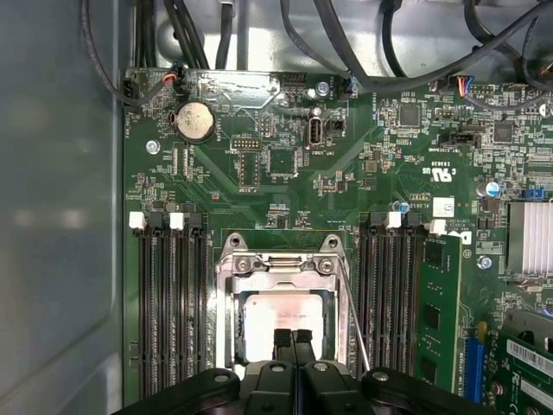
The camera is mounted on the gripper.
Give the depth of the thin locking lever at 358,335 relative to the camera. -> 199 mm
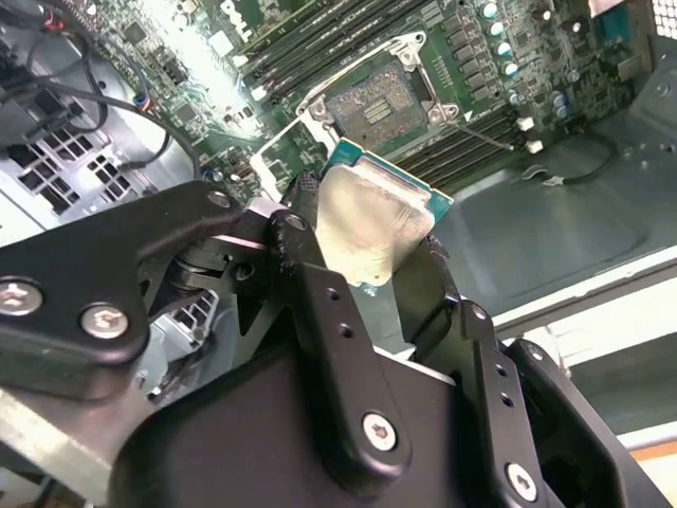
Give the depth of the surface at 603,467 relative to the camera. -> 84 mm
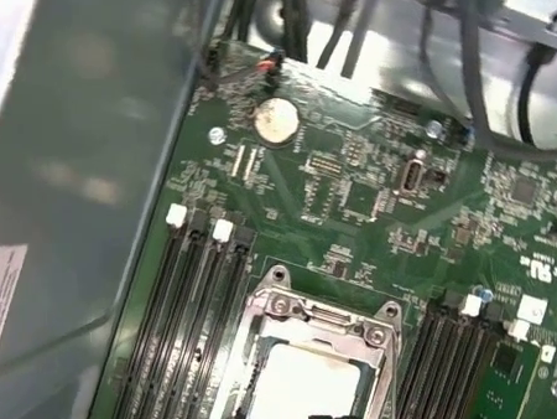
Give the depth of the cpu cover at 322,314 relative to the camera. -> 220 mm
